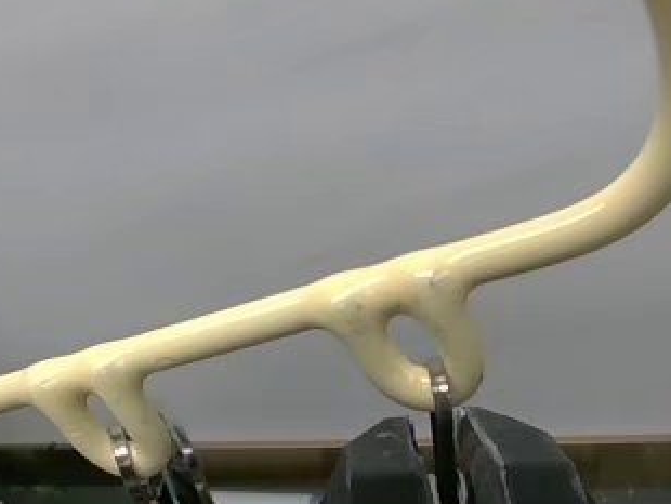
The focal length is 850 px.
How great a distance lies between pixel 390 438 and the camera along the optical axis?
88 millimetres

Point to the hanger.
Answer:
(418, 310)

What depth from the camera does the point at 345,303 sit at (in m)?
0.102

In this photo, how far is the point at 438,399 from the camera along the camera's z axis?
0.097 m

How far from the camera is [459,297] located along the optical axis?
0.331ft

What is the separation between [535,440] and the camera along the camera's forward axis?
0.086m

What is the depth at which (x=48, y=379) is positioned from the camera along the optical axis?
4.53 inches

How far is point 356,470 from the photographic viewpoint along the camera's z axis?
80mm
